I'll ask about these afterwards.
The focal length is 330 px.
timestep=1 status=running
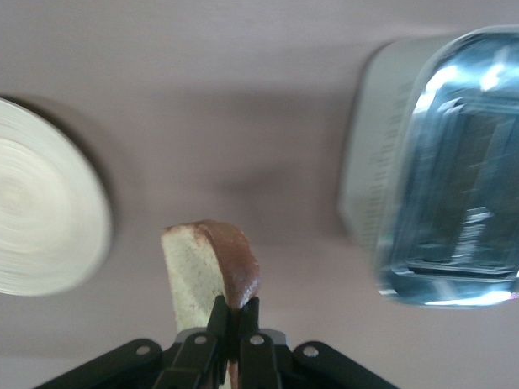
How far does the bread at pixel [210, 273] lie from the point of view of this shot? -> 16.6cm.
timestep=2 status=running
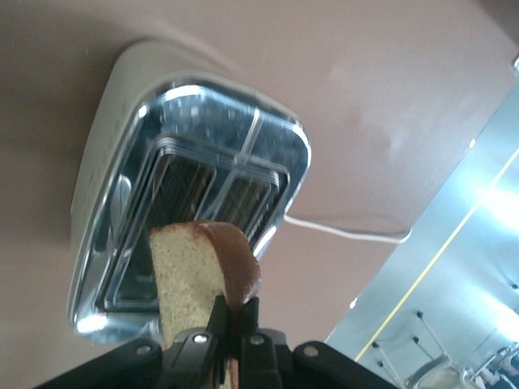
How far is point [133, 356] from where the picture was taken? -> 10.5cm.
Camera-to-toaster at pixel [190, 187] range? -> 24.8cm.
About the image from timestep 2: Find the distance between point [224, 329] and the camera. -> 12.8cm.
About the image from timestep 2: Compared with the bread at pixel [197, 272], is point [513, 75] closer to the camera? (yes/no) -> No.
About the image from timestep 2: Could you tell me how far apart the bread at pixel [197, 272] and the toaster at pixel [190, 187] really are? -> 9.2cm.
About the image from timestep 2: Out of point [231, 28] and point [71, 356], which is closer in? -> Point [231, 28].
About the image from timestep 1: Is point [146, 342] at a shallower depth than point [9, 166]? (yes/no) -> Yes.
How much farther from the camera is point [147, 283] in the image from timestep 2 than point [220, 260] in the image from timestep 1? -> 12.2cm.
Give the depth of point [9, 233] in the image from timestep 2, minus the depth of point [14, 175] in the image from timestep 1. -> -7.9cm.
